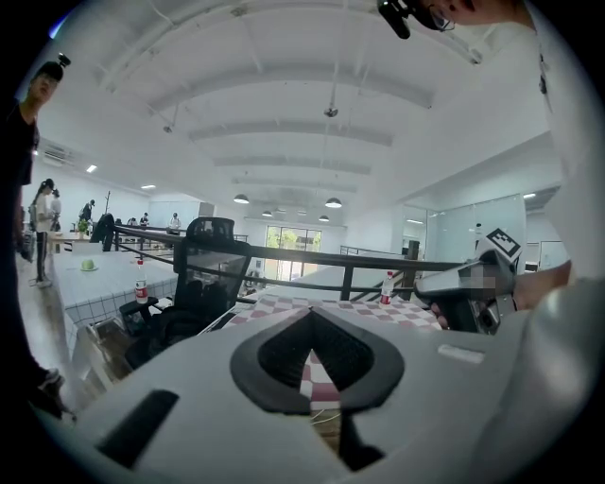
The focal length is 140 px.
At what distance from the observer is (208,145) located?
11.136 ft

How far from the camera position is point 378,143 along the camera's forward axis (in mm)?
2992

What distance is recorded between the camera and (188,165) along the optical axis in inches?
134.55

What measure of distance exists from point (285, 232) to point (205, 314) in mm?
5509

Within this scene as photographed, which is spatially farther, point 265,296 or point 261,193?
point 261,193

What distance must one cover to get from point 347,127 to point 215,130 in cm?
347.4

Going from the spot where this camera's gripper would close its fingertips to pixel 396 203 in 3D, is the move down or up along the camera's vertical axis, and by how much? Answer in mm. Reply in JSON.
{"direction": "up", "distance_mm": 1002}

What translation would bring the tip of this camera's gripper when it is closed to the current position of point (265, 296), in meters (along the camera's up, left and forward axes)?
(-0.295, 0.267, 0.731)

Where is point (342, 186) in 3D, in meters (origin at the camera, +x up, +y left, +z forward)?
(2.086, -1.386, 5.234)

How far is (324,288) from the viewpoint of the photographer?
3.252ft

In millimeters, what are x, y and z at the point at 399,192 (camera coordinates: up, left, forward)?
(1147, -2194, 2952)

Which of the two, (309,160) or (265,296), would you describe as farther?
(309,160)

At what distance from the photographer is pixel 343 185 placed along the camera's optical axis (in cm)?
519.6

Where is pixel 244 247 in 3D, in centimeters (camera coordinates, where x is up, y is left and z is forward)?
(-4.1, 38.7, 84.6)

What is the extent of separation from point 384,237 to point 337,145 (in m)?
2.922

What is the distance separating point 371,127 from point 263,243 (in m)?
5.619

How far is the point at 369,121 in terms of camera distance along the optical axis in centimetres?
250.1

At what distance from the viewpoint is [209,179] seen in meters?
4.360

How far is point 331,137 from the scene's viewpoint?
3191 mm

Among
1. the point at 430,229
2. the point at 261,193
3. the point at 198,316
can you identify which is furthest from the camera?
the point at 261,193

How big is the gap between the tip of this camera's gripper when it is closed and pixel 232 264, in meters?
0.855

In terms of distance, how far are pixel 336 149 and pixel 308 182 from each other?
191.1 cm

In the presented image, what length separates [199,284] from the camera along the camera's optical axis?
76.6 cm

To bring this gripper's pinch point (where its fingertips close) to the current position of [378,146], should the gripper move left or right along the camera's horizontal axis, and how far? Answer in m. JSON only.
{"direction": "right", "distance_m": 1.922}

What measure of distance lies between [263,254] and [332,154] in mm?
4095

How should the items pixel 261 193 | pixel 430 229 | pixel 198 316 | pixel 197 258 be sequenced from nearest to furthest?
pixel 198 316, pixel 197 258, pixel 430 229, pixel 261 193

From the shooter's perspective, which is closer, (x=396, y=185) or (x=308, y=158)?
(x=396, y=185)
